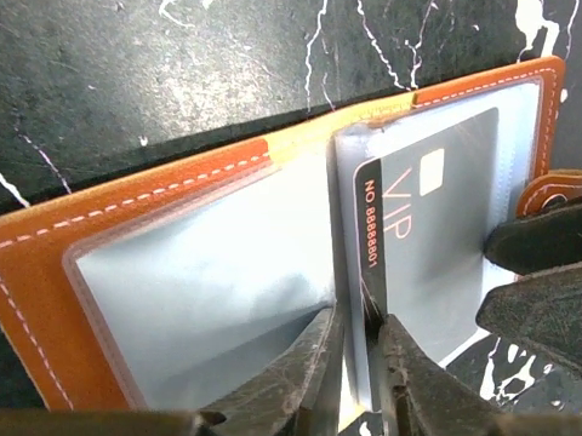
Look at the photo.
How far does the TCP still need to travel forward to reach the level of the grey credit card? 24 millimeters
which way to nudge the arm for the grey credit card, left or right right
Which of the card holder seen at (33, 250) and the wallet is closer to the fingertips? the wallet
